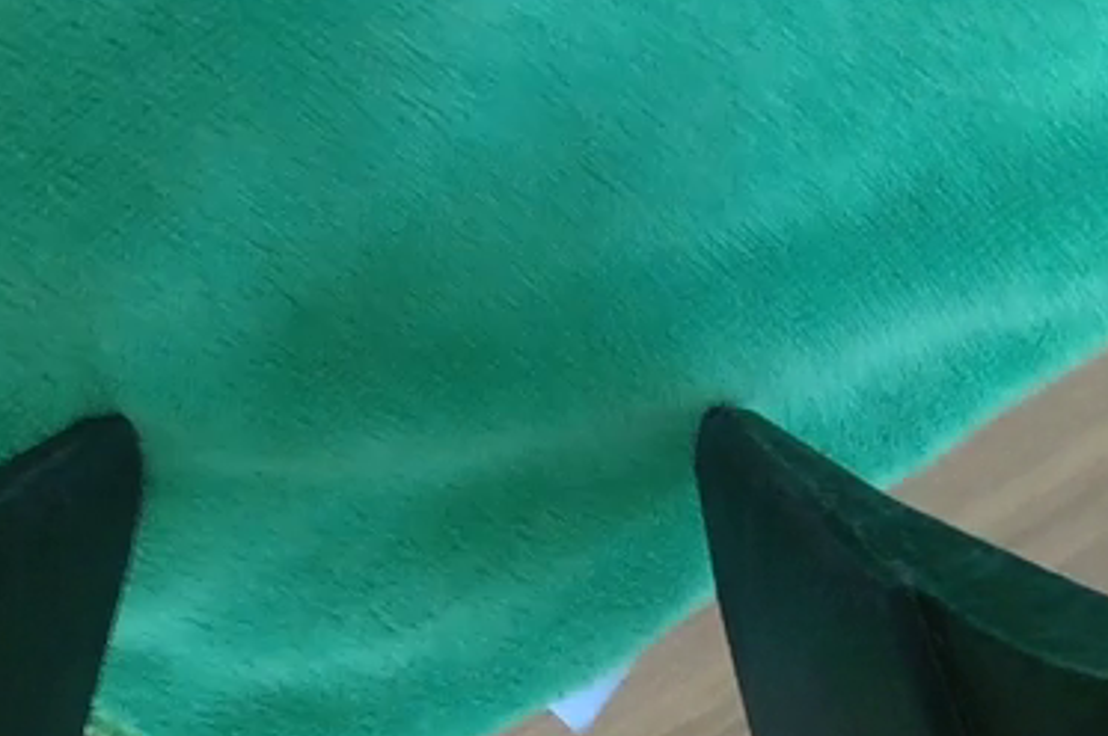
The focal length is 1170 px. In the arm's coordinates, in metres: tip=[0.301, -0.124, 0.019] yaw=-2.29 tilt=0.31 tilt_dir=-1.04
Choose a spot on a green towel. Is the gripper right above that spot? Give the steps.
Green towel: at (408, 37)
Where the gripper would land: (414, 430)
Offset right in the image ≈ 0.001 m
Offset up in the image ≈ 0.052 m
Image right, in the arm's axes = (cos(yaw), sin(yaw)) = (cos(-2.29), sin(-2.29)) = (-0.659, -0.752)
Image up, in the arm's axes = (-sin(yaw), cos(yaw)) = (0.752, -0.659)
Move = offset right · image right + offset up · image up = 0.001 · (-0.659, -0.752) + 0.052 · (0.752, -0.659) = (0.038, -0.035) m
Target = tip + move = (0.301, -0.124) + (0.038, -0.035) = (0.339, -0.159) m
Length of the move = √(0.038² + (-0.035)²) = 0.052 m
Lined up (within 0.02 m)? 0.052 ≥ 0.02, so no
